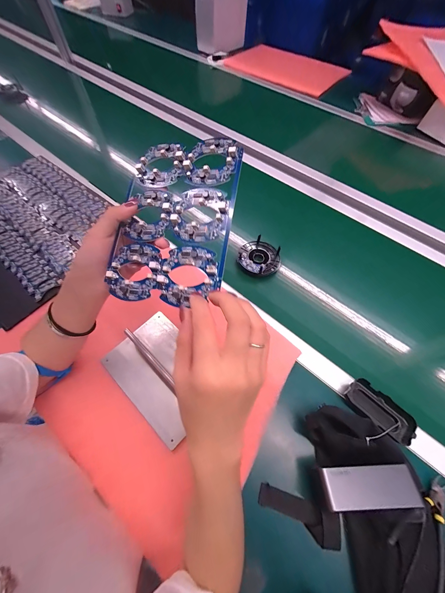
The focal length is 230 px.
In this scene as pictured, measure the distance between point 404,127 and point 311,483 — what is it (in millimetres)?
1232

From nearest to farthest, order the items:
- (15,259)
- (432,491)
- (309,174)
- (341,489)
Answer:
(341,489), (432,491), (15,259), (309,174)

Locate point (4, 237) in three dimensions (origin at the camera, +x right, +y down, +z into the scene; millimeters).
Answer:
(-528, -144, 551)

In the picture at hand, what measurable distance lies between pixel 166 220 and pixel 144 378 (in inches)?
11.36

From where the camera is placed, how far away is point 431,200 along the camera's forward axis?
878 millimetres

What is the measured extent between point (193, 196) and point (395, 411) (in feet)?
1.55

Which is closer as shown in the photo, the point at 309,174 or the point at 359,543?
the point at 359,543

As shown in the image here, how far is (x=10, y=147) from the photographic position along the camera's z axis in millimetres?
769

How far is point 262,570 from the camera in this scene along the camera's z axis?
12.07 inches

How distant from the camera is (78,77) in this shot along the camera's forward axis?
1.03 meters

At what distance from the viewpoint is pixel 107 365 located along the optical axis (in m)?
0.42

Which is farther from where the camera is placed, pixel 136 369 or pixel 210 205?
pixel 136 369

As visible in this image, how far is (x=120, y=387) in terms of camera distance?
1.337 ft

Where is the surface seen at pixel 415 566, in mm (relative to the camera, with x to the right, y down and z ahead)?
(255, 356, 301)

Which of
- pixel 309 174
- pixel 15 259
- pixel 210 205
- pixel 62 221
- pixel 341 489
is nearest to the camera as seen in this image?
pixel 210 205

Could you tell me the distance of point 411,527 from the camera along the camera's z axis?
1.058 ft

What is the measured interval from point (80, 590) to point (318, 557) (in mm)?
292

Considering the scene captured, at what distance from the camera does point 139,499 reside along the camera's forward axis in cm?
34.5

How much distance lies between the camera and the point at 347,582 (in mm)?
292

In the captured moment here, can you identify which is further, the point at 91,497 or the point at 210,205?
the point at 91,497

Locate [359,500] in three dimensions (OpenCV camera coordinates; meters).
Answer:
(0.180, 0.267, 0.298)

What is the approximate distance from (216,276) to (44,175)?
0.75m

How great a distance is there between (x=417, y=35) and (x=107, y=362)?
1.52 m
